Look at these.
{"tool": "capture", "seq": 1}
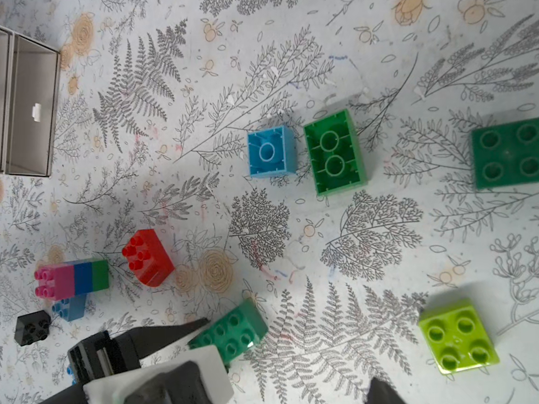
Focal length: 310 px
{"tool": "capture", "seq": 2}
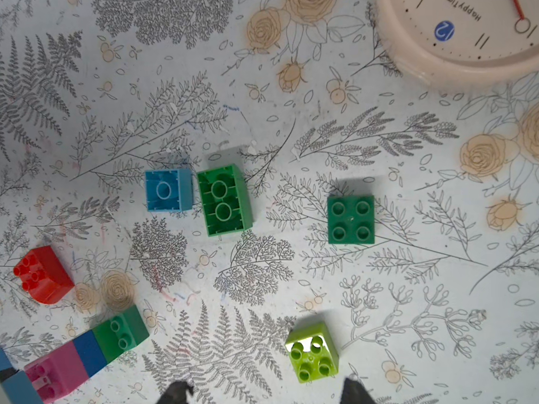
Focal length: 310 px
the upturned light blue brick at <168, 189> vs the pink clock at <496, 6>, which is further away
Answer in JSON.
{"answer": "upturned light blue brick"}
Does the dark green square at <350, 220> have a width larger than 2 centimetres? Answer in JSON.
{"answer": true}
